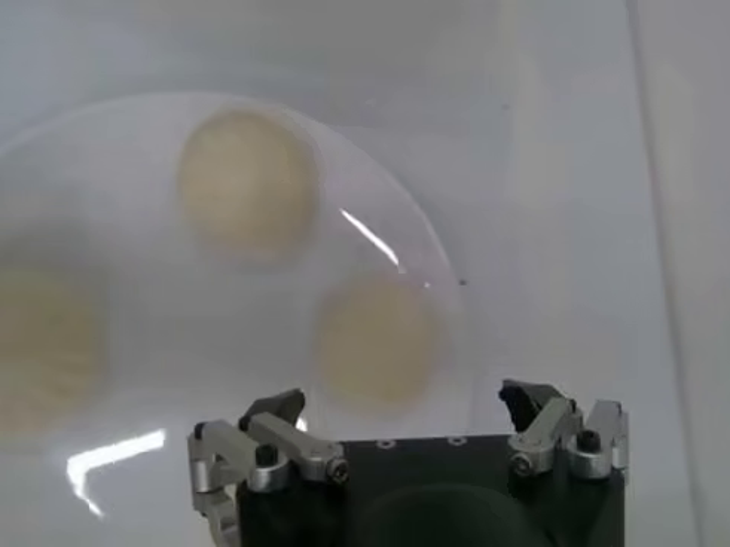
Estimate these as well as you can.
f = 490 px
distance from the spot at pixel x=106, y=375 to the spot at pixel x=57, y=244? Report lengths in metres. 0.075 m
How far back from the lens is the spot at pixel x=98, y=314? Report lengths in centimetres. 27.3 cm
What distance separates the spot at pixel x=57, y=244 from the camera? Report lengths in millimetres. 267 mm
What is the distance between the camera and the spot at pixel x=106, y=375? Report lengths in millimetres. 270 mm
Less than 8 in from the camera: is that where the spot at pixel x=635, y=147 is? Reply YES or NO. NO
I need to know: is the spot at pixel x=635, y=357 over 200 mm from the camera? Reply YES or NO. YES
